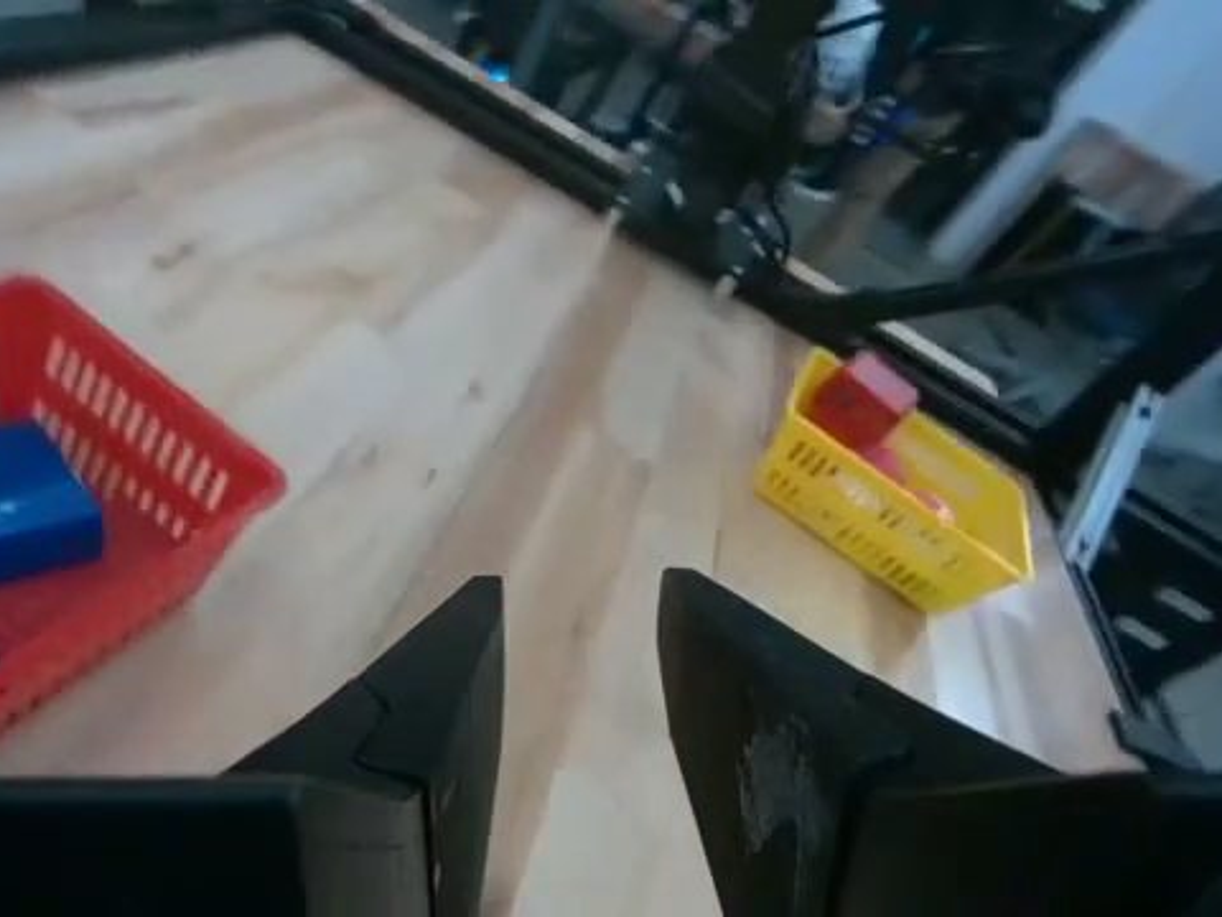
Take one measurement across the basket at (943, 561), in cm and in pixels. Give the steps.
True size ≈ 14.4 cm
Edges: (784, 414), (1017, 579)
Apparent size = √((1017 − 784)² + (579 − 414)²) = 286 px
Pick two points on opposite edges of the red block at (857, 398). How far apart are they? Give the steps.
True size ≈ 4.5 cm
Edges: (833, 373), (890, 431)
Apparent size = √((890 − 833)² + (431 − 373)²) = 81 px
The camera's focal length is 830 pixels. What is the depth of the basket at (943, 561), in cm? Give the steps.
Depth = focal length × true size / apparent size = 830 × 14.4 / 286 = 41.8 cm
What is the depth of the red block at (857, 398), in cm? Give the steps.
Depth = focal length × true size / apparent size = 830 × 4.5 / 81 = 46.1 cm
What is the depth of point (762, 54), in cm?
58.7
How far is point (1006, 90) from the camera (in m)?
1.764
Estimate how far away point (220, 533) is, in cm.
22.4
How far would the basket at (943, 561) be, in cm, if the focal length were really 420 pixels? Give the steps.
Depth = focal length × true size / apparent size = 420 × 14.4 / 286 = 21.1 cm
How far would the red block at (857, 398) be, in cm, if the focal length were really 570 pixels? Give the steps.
Depth = focal length × true size / apparent size = 570 × 4.5 / 81 = 31.7 cm
